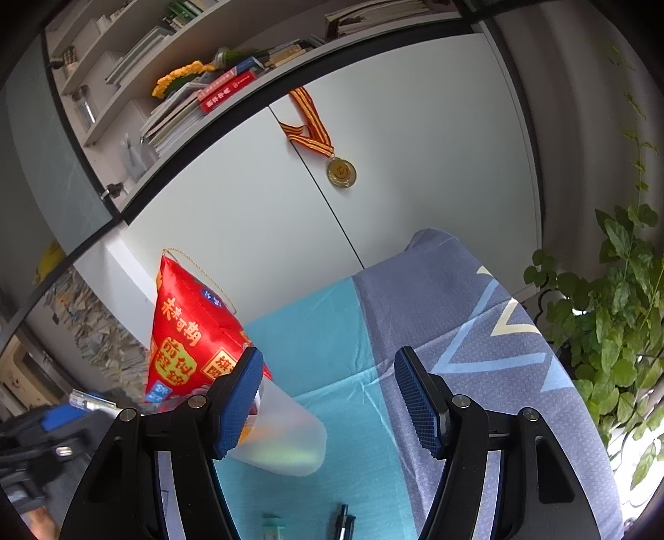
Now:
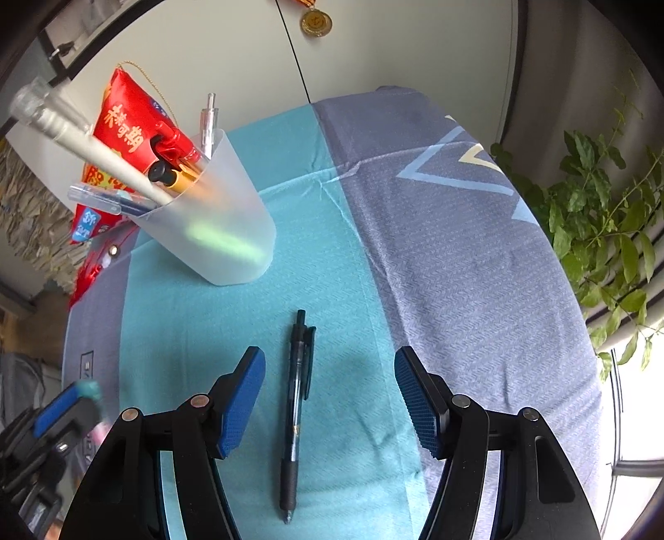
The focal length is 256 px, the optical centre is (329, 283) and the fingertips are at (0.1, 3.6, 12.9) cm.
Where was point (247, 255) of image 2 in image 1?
[301, 460]
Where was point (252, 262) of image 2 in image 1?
[307, 463]
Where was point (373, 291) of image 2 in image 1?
[404, 489]
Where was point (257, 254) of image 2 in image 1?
[311, 456]
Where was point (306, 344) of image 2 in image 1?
[346, 529]
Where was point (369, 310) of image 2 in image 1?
[400, 504]
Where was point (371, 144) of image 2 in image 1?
[408, 331]
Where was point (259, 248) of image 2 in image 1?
[312, 451]
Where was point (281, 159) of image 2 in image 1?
[328, 352]
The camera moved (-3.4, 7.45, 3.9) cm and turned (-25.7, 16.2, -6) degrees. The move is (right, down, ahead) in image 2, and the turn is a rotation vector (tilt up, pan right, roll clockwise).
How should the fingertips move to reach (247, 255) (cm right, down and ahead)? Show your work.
Match in image 1: (301, 460)
Lens distortion: too large to triangulate
Depth by eye ≈ 17.2 cm
Right of the camera ≈ -5.7 cm
Down from the camera ≈ -2.0 cm
From the fingertips = (right, down, depth) - fingertips = (-5.7, -2.0, 17.2) - (0.1, 3.6, 12.9) = (-5.8, -5.6, 4.3) cm
Between the fingers? no
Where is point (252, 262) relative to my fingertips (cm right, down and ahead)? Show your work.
Match in image 1: (307, 463)
Lens distortion: too large to triangulate
Depth by eye ≈ 17.8 cm
Right of the camera ≈ -5.5 cm
Down from the camera ≈ -1.5 cm
From the fingertips = (right, down, depth) - fingertips = (-5.5, -1.5, 17.8) - (0.1, 3.6, 12.9) = (-5.6, -5.1, 4.9) cm
Between the fingers? no
